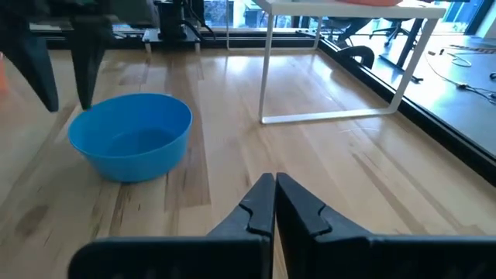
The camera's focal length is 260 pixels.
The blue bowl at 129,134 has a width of 10.9 cm.
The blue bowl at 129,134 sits 31.7 cm from the camera.
